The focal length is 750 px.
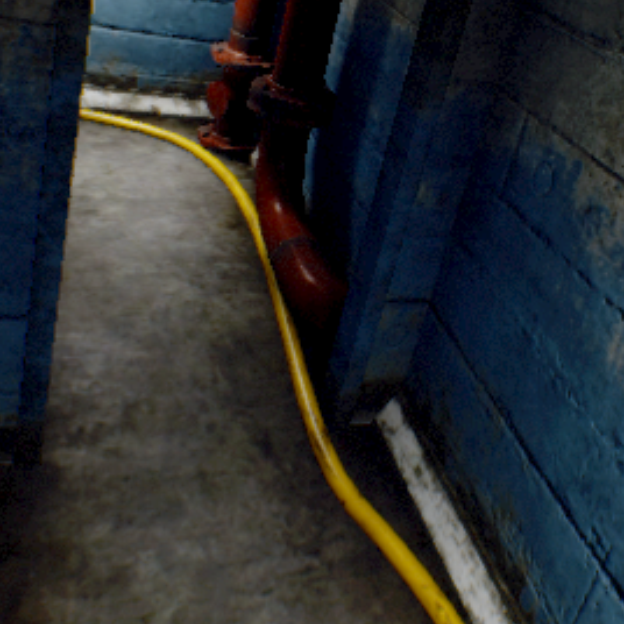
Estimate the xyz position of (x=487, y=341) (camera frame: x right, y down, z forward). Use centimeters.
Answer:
(65, 9, 273)

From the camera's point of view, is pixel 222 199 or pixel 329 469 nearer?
pixel 329 469

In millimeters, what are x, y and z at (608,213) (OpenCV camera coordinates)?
(871, -284, 2078)

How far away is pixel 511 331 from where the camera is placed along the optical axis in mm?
2584

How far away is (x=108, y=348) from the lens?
3.55 metres

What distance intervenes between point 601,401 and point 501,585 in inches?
32.8

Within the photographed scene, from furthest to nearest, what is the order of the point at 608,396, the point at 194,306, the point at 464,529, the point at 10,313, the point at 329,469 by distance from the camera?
1. the point at 194,306
2. the point at 329,469
3. the point at 464,529
4. the point at 10,313
5. the point at 608,396

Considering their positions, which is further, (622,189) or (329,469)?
(329,469)

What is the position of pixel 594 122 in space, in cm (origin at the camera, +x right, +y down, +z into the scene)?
(86, -57, 210)

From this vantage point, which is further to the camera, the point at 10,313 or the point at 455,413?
the point at 455,413

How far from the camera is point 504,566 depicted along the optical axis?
106 inches

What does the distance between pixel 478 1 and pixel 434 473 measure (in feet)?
5.98

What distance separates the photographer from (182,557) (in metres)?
2.80

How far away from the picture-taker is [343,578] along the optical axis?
9.28 ft

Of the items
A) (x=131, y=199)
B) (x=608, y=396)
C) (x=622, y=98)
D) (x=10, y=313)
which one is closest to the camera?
(x=622, y=98)

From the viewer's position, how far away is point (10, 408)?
285 centimetres

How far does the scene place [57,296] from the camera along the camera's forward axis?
8.50 feet

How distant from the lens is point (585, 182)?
2162 millimetres

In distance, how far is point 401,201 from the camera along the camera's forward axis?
274cm

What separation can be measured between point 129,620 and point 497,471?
1224 millimetres

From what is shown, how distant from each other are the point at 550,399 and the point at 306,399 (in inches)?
49.9

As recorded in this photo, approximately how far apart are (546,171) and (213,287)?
2.15 m

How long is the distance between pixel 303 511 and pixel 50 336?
1111 millimetres
